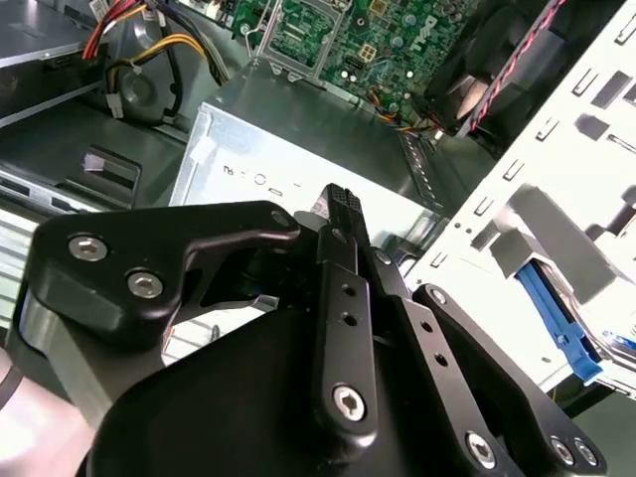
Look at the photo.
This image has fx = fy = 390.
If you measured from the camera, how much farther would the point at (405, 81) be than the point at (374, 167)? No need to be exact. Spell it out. three inches
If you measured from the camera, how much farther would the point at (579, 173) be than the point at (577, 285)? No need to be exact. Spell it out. three inches
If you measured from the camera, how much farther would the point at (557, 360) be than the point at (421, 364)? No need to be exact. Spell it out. sixteen inches
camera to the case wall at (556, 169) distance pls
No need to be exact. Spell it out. fourteen inches
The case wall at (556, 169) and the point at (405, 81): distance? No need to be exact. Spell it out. seven inches
